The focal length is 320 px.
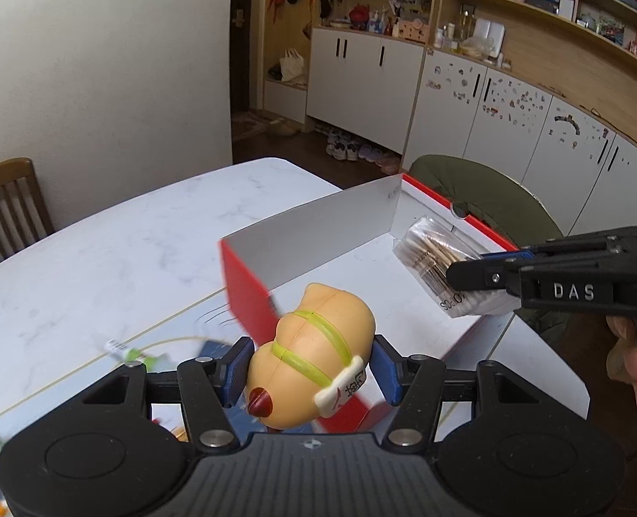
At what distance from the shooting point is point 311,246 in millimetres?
395

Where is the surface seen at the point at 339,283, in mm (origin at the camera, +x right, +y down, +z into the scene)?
(26, 32, 411)

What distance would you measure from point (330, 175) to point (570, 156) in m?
1.552

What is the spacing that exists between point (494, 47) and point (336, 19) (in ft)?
4.194

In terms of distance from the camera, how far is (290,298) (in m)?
0.387

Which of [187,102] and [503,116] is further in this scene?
[503,116]

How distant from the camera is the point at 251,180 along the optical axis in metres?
0.587

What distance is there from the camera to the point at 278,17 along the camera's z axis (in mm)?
2344

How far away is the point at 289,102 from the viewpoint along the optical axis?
8.671 feet

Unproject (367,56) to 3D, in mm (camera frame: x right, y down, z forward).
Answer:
(340, -1385, 1875)

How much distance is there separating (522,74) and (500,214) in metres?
1.604

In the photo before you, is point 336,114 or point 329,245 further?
point 336,114

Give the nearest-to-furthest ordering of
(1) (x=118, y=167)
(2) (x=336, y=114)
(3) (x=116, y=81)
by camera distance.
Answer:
(3) (x=116, y=81) < (1) (x=118, y=167) < (2) (x=336, y=114)

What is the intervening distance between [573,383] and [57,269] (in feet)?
2.530

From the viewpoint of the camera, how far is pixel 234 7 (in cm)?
217.7

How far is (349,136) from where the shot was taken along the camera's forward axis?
2.450 metres

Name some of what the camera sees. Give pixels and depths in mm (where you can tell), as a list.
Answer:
- green-padded chair [483, 195]: 643 mm
- white marble table [100, 259]: 400 mm
- swab bag [440, 255]: 214 mm
- marker [134, 354]
- tan squishy toy [315, 358]: 121 mm
- red box [250, 289]: 275 mm

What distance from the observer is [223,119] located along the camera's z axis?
4.146 feet
